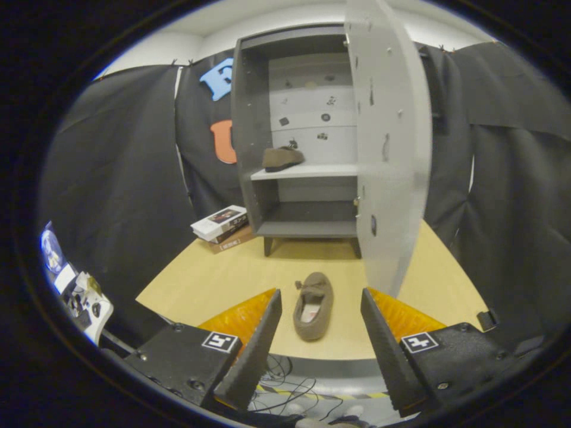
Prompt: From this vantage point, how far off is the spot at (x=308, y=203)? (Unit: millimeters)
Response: It's 354 mm away.

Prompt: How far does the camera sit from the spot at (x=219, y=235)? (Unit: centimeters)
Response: About 31.8 cm.

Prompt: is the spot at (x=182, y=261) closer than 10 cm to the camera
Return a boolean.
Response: false

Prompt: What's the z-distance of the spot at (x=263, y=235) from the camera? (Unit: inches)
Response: I'd estimate 10.4 in.

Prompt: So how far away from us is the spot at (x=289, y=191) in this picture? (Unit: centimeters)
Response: The depth is 36.3 cm.

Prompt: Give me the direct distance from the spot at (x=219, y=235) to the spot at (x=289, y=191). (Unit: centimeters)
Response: I get 15.6 cm.

